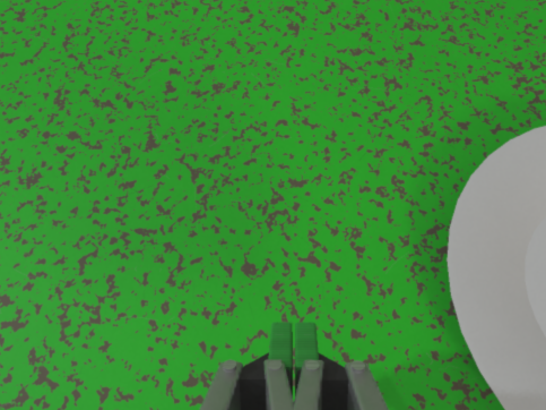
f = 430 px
- Pick the farther one: the spot at pixel (76, 155) or the spot at pixel (267, 315).
- Looks like the spot at pixel (76, 155).
- Guess how far the spot at pixel (159, 281) is from the lens. [centimeters] Roughly is fine.
- It's roughly 22 cm from the lens.
- Is the spot at pixel (459, 145) at less than 10 cm from the camera? Yes or no?
- no
- Give me the depth of the spot at pixel (65, 326). [centimeters] Roughly is fine.
- Roughly 21 cm.
- Distance between the spot at pixel (65, 326) and the spot at pixel (267, 315) please
[centimeters] Roughly is fine.
- Close to 10 cm.
